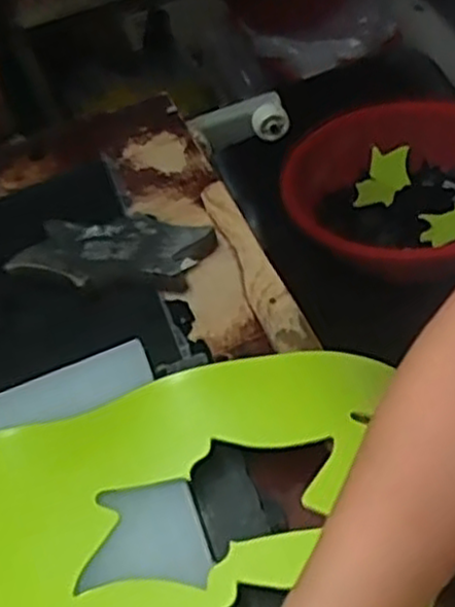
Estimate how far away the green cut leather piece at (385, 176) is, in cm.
135.8
